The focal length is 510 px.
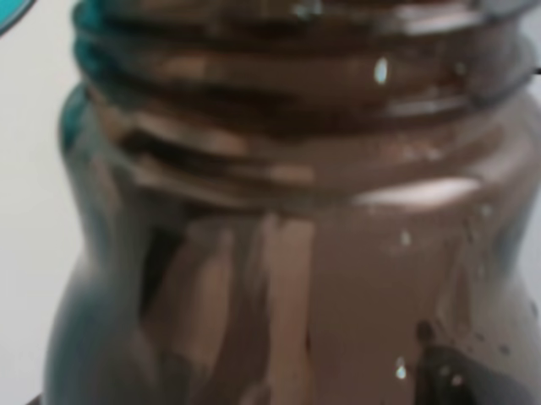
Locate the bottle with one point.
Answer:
[288,254]

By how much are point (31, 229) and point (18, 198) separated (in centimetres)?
1.6

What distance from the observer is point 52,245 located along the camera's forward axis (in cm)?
23.7

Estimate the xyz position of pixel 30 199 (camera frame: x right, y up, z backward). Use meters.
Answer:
(-0.105, 0.002, -0.224)

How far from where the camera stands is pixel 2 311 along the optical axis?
8.66 inches

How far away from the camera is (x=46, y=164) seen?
0.23 metres

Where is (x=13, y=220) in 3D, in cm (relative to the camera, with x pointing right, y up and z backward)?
(-10.9, -0.7, -21.8)

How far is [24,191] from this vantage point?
0.22 metres

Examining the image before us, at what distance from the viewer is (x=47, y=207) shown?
0.23m

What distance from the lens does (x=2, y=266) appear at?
21.8 centimetres

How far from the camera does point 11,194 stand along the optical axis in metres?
0.22

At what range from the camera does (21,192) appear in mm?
220

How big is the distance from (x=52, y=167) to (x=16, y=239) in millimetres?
36
